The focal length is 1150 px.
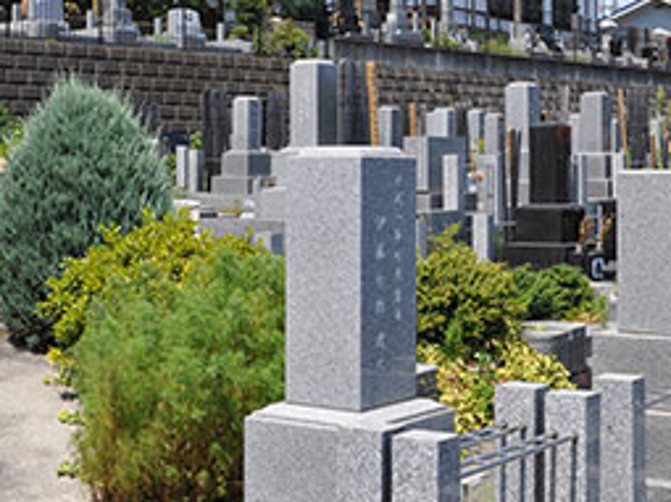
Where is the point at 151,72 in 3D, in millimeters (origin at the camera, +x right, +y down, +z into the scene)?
(-3583, -3538, 23245)

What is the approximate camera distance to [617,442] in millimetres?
5555

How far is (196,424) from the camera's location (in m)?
6.85

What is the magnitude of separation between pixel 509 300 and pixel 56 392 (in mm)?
3569

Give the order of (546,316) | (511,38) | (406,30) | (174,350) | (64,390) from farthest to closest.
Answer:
1. (511,38)
2. (406,30)
3. (546,316)
4. (64,390)
5. (174,350)

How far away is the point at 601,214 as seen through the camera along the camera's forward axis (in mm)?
14420

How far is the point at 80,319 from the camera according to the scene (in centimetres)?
895

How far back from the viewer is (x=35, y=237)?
32.7 ft

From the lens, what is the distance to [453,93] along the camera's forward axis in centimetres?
2950

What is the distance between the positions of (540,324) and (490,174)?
524cm

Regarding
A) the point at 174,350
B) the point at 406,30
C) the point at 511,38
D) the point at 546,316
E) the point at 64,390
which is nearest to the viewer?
the point at 174,350

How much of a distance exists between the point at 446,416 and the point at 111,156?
610 cm

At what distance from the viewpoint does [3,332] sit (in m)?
10.5

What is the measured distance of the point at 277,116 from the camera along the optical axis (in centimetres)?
1798

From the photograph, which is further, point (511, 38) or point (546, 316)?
point (511, 38)

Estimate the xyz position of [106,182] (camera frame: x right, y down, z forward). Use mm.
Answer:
(-1901, -590, 10091)

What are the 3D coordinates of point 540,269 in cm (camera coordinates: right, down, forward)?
(229, 22, 1279)

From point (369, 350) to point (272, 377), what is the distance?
91.1 inches

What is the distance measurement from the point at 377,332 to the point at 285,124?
44.9 ft

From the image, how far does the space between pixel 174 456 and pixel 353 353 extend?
2592 mm

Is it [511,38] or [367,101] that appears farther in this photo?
[511,38]

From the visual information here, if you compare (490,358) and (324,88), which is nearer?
(490,358)

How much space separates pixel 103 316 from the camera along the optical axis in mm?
8012
